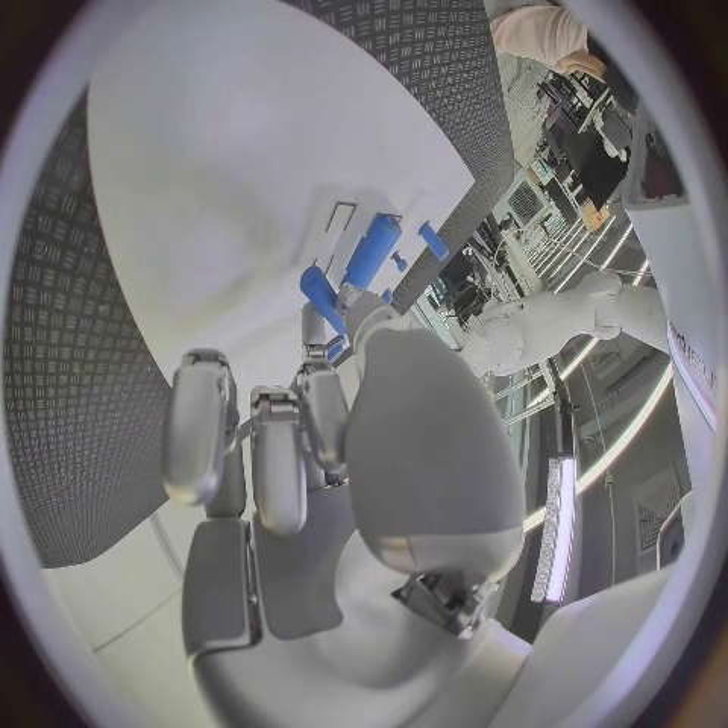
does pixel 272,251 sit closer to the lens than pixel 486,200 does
Yes
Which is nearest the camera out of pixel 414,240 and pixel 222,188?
Pixel 222,188
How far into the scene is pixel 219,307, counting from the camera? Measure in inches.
4.6 inches
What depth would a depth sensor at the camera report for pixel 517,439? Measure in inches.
75.5 inches
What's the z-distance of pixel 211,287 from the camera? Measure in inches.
4.0 inches
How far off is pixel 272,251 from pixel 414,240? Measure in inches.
8.6 inches
